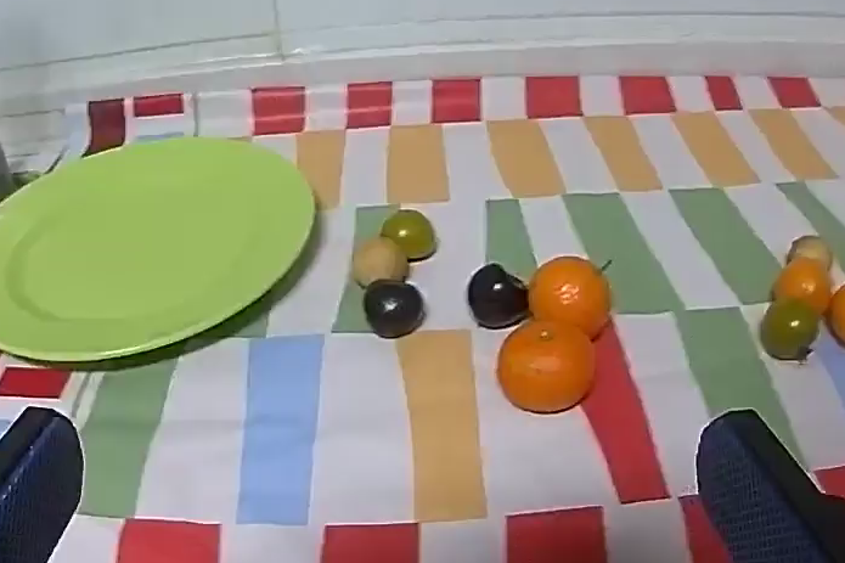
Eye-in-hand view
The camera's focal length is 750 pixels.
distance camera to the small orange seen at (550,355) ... 12 inches
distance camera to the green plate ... 17 inches
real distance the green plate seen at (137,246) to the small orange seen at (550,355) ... 10 inches
